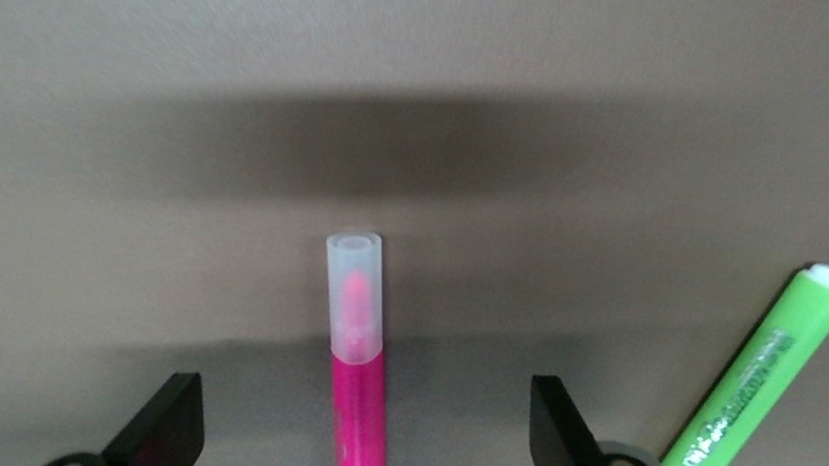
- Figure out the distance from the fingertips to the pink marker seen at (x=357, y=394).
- 0.005 metres
